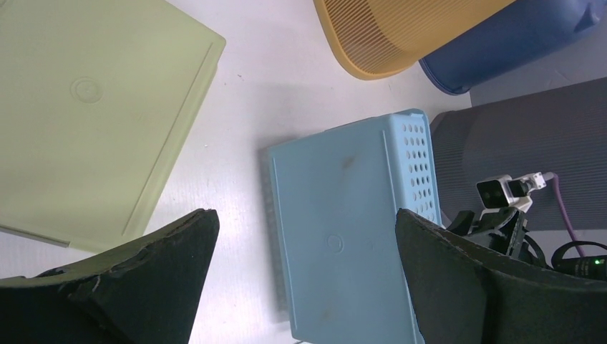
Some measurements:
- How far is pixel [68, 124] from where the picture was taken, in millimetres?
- 283 mm
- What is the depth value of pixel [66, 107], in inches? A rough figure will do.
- 11 in
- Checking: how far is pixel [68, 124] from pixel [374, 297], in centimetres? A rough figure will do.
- 34 cm
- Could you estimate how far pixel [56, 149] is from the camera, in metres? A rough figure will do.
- 0.28 m
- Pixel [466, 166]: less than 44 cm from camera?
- no
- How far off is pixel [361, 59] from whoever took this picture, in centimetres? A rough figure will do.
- 54 cm
